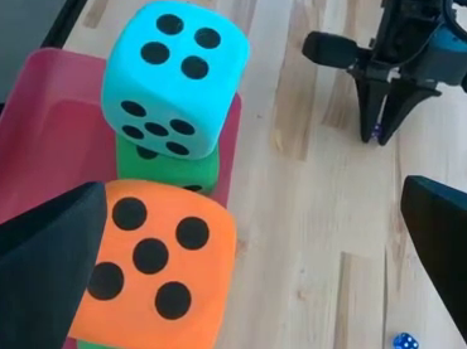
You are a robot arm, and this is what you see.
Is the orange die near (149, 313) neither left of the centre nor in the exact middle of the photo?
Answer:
No.
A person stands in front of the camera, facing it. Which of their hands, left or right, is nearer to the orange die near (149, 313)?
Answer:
Right.
